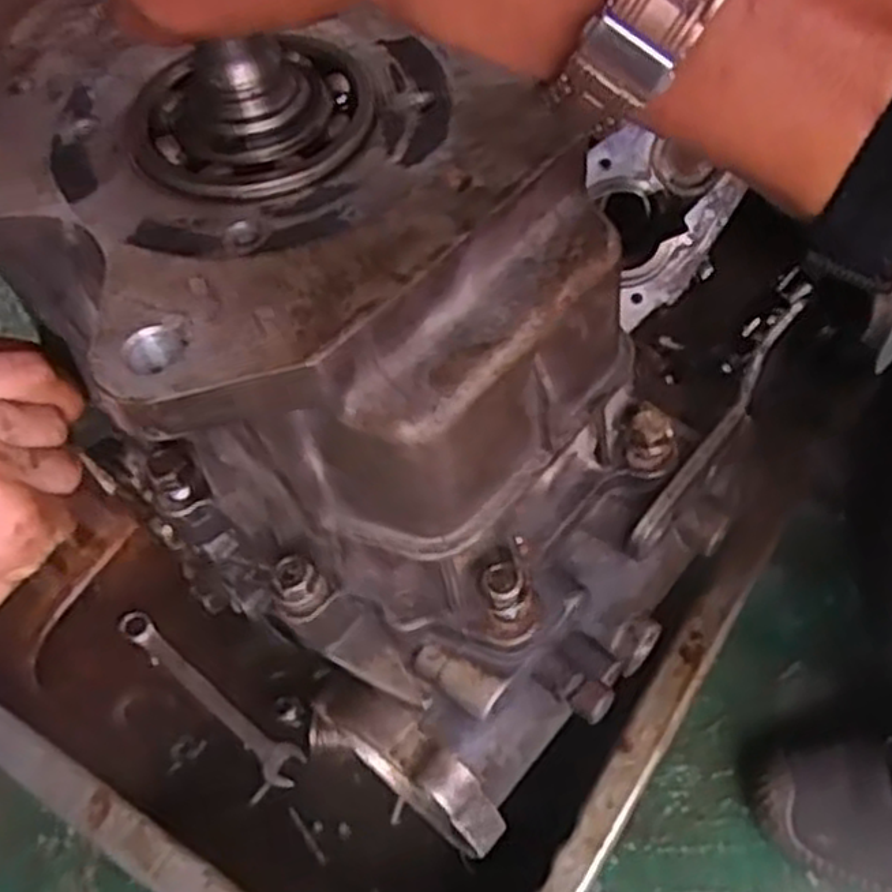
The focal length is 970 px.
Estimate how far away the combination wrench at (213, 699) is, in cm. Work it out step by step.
Edges: (118, 626), (293, 779)
True span across the view ~ 15.4 cm
Apparent span = sqrt((293 - 118)**2 + (779 - 626)**2) = 232 px
Distance from the camera = focal length * true span / apparent span = 970 * 15.4 / 232 = 64.4 cm
